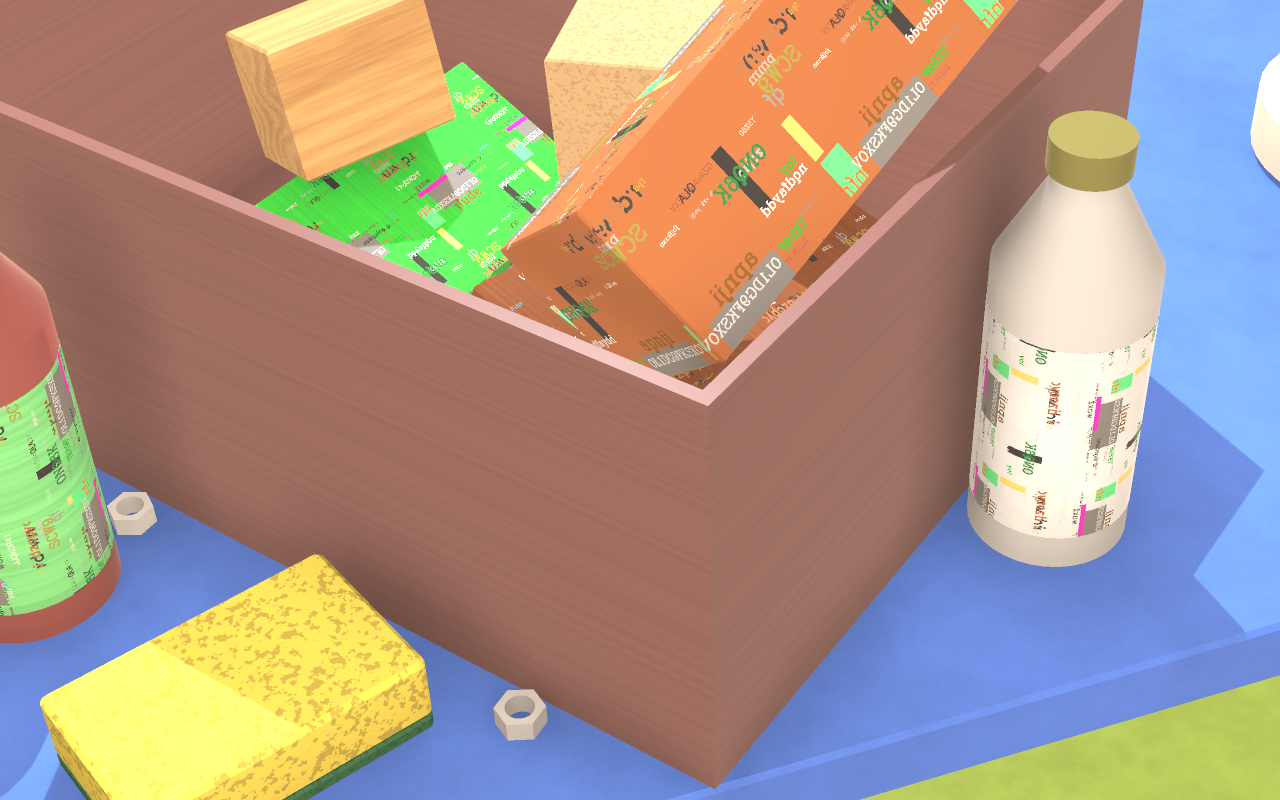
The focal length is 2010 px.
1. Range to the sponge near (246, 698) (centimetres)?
67.7
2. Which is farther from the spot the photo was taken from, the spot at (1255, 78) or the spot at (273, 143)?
spot at (1255, 78)
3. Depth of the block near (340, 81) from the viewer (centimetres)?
82.8
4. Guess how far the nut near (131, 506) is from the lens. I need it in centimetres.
79.8
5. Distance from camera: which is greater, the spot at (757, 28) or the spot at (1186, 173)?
spot at (1186, 173)
